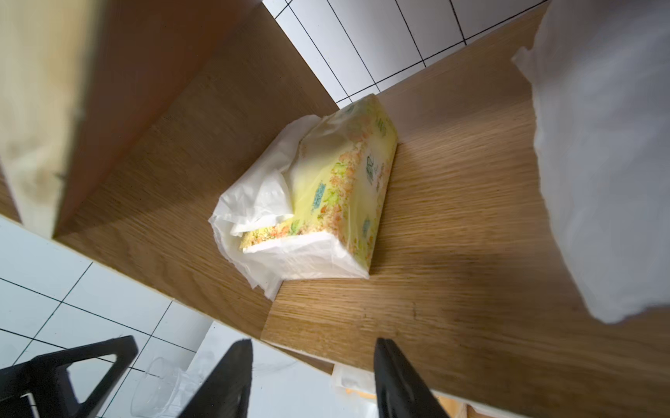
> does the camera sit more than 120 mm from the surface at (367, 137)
yes
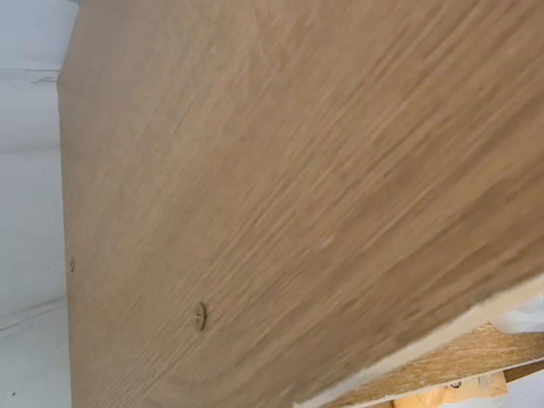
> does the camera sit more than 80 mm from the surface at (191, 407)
yes
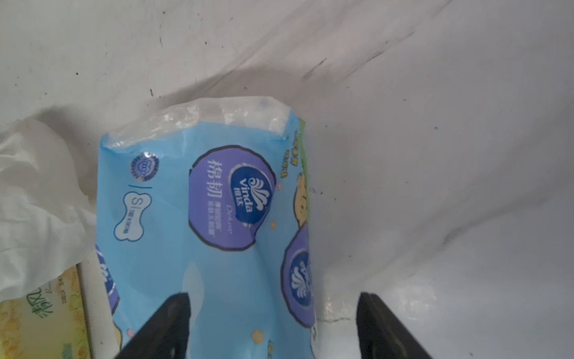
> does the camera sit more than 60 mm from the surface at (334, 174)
yes
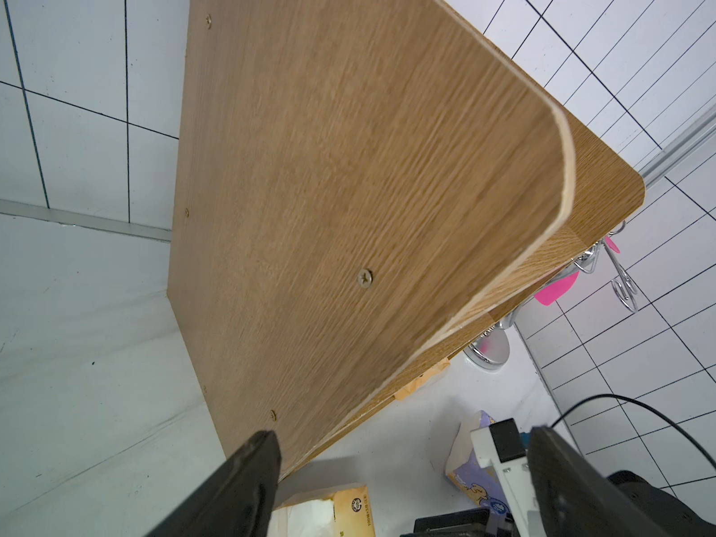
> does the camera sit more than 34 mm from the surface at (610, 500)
yes
